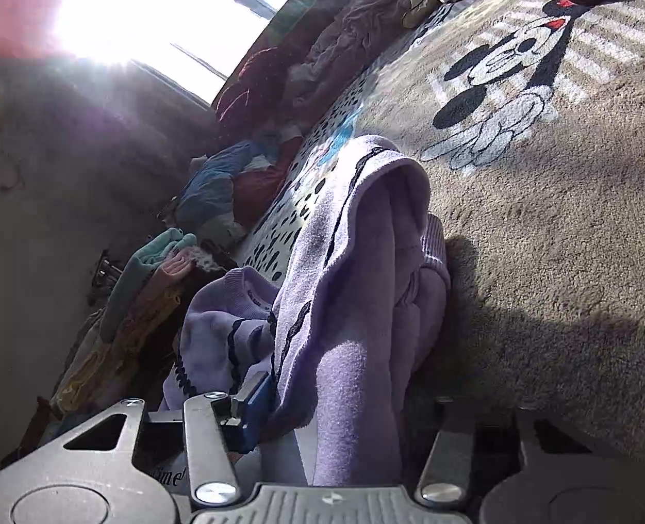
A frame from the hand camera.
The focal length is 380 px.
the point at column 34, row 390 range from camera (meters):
1.4
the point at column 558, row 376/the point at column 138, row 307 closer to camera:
point at column 558, row 376
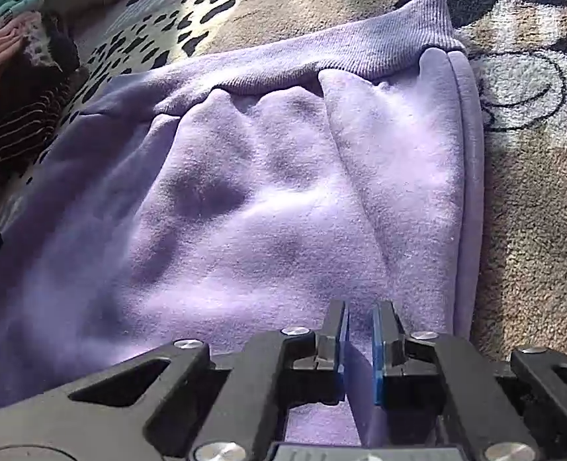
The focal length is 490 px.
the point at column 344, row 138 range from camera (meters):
0.2
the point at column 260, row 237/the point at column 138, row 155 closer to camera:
point at column 260, row 237
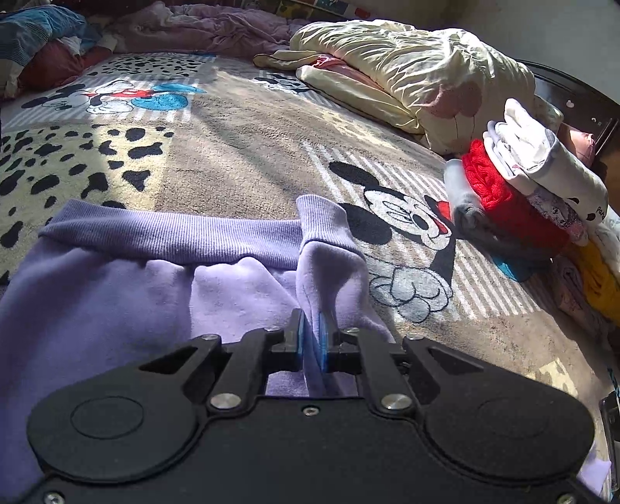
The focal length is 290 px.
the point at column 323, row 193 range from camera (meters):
0.3
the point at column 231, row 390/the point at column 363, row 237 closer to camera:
point at column 231, row 390
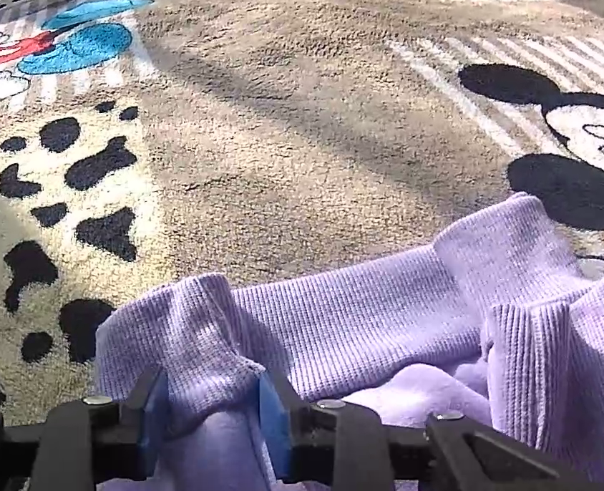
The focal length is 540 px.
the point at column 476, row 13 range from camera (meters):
0.4
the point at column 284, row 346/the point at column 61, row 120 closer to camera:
point at column 284, row 346
